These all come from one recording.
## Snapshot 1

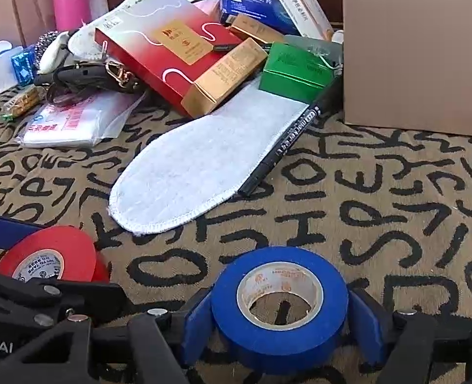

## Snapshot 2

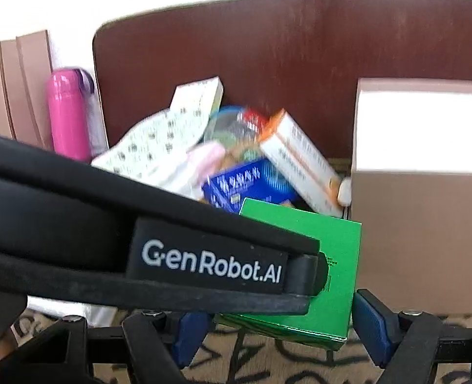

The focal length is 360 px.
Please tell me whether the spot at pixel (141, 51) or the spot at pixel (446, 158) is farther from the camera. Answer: spot at pixel (141, 51)
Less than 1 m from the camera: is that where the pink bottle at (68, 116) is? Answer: yep
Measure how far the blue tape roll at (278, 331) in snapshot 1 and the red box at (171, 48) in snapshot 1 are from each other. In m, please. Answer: 0.270
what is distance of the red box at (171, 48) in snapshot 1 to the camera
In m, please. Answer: 0.308
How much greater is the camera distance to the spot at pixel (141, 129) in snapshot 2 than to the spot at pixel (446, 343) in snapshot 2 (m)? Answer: 0.331
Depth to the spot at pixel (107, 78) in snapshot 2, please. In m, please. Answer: 0.537
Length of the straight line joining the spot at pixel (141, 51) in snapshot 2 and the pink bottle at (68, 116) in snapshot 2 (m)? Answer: 0.160
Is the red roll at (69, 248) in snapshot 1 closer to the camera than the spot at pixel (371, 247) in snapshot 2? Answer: yep
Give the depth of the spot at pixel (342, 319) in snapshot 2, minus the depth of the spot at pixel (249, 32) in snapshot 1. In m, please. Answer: -0.217
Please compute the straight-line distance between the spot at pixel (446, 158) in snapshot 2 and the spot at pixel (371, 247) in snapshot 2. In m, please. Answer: 0.281
